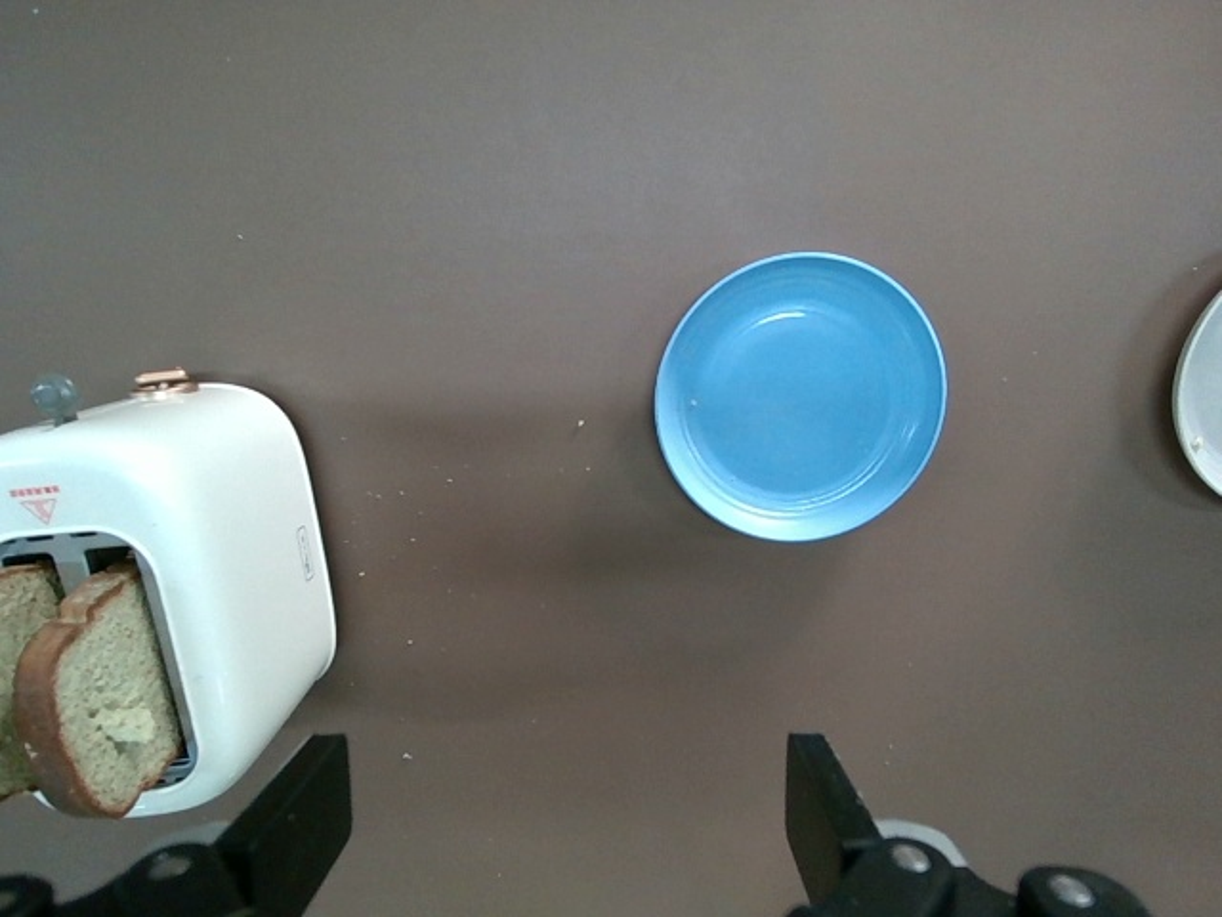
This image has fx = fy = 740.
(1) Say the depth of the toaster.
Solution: 39.7 centimeters.
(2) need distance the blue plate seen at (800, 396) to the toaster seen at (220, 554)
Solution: 37.5 centimeters.
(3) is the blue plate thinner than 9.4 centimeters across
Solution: No.
